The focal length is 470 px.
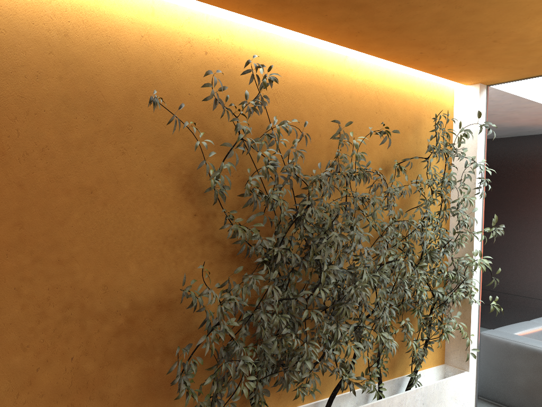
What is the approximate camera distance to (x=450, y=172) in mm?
4093

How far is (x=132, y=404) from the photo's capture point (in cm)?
265

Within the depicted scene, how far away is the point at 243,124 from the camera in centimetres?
305

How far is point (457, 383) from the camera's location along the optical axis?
4.11 m

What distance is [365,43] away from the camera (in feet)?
10.9

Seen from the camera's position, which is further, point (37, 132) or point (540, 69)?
point (540, 69)

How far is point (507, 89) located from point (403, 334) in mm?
2533

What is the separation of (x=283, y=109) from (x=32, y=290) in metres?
1.91

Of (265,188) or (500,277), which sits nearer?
(265,188)

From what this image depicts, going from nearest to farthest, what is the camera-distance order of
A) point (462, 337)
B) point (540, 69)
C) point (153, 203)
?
point (153, 203) < point (540, 69) < point (462, 337)

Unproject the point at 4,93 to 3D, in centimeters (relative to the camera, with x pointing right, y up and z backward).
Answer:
(-128, 53, -225)

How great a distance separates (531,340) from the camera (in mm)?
4347

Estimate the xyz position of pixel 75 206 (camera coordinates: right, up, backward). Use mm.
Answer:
(-1019, -18, -2453)

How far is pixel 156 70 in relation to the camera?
2.70m

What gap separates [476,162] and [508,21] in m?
1.42

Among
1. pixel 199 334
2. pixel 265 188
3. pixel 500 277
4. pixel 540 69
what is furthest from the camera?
pixel 500 277

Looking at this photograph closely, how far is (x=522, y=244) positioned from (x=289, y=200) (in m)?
5.22

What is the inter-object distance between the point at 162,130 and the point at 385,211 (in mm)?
2014

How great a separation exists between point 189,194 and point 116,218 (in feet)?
1.51

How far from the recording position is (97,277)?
2.53m

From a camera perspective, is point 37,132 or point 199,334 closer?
point 37,132

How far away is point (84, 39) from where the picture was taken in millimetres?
2460

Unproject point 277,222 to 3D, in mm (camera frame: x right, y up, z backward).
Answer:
(38, -122, -2956)
